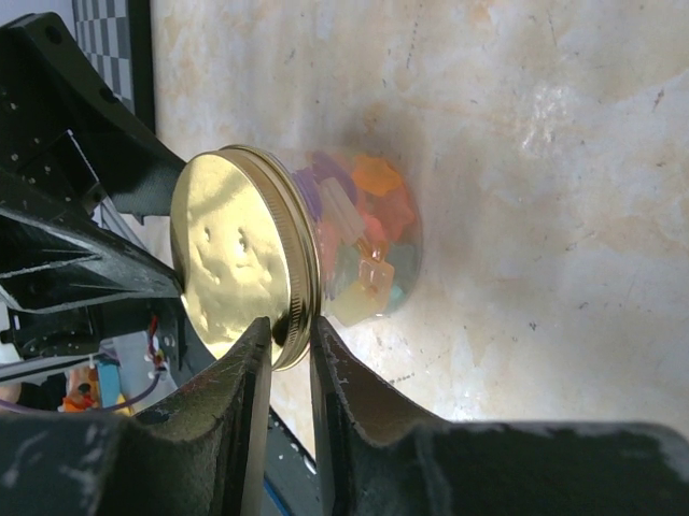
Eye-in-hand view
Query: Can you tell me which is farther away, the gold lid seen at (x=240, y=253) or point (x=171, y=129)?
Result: That would be point (x=171, y=129).
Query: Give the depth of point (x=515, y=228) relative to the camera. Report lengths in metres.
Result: The camera is 0.155 m from point (x=515, y=228).
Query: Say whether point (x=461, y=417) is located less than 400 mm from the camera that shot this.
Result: yep
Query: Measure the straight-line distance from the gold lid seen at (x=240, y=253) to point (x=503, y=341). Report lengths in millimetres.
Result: Best guess: 96 mm.
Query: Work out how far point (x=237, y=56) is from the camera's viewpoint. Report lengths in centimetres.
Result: It's roughly 28.7 cm from the lens.
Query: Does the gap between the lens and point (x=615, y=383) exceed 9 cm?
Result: yep
